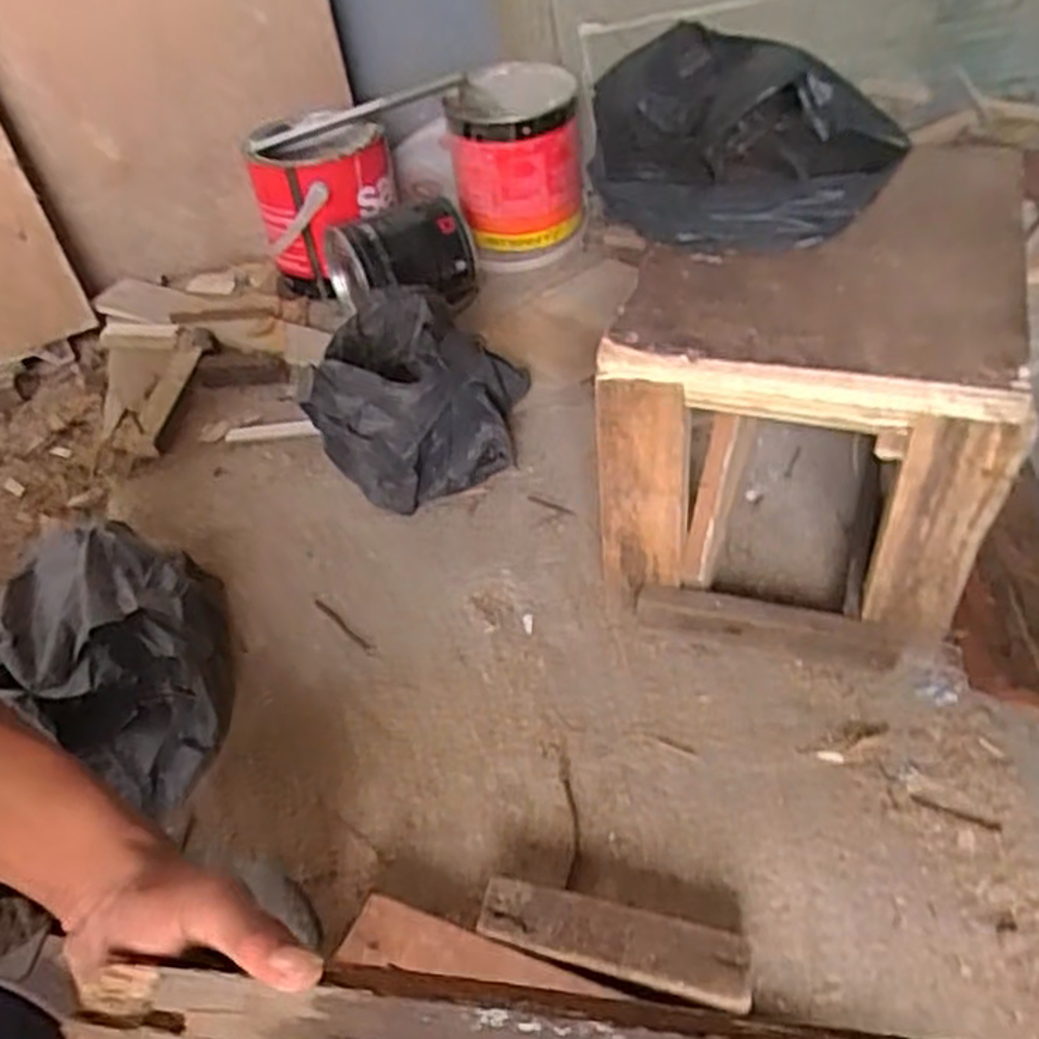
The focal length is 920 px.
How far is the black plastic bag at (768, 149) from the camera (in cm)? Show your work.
Edge pixels: (595, 141), (910, 141)
Actual span ≈ 21.1 cm
Apparent span = 910 - 595 = 315 px
Depth = focal length * actual span / apparent span = 920 * 21.1 / 315 = 61.6 cm
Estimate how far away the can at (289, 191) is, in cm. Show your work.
Edge pixels: (322, 110), (322, 293)
Actual span ≈ 20.3 cm
Apparent span = 293 - 110 = 183 px
Depth = focal length * actual span / apparent span = 920 * 20.3 / 183 = 102.1 cm
